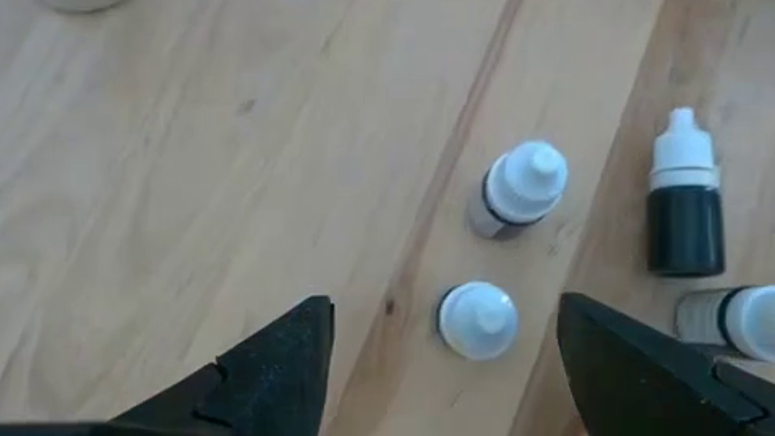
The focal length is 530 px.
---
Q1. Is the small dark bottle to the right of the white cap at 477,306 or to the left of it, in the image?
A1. Right.

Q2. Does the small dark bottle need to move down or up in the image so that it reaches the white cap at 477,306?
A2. Down.

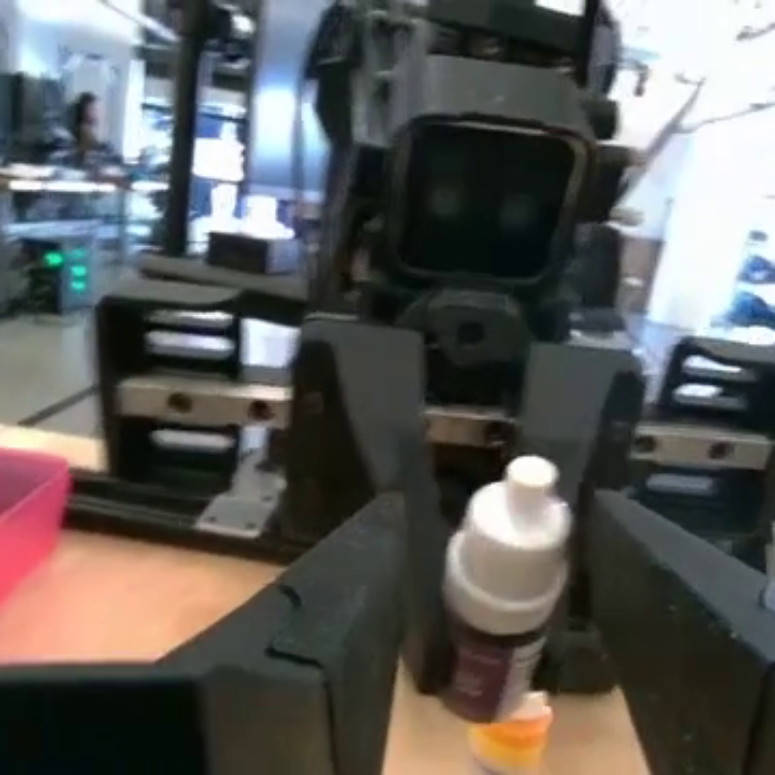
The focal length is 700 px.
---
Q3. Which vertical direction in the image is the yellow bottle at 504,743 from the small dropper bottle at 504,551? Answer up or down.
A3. Down.

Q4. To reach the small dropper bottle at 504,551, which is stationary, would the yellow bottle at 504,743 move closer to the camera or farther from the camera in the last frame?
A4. Closer.

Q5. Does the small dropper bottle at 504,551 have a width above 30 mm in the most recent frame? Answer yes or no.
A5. No.

